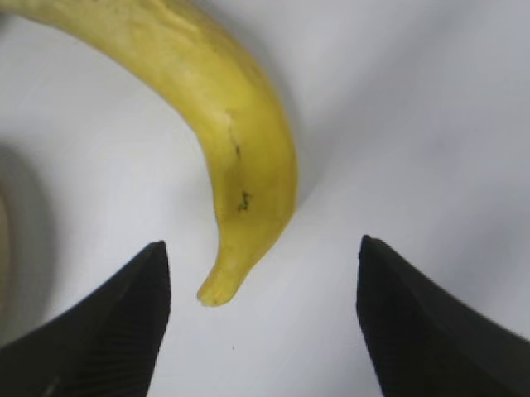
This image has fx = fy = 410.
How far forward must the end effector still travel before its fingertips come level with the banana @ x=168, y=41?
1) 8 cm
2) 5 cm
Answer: 2) 5 cm
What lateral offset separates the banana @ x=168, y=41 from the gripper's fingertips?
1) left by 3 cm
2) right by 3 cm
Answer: 1) left by 3 cm
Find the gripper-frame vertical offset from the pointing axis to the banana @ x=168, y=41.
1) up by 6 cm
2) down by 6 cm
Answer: 1) up by 6 cm
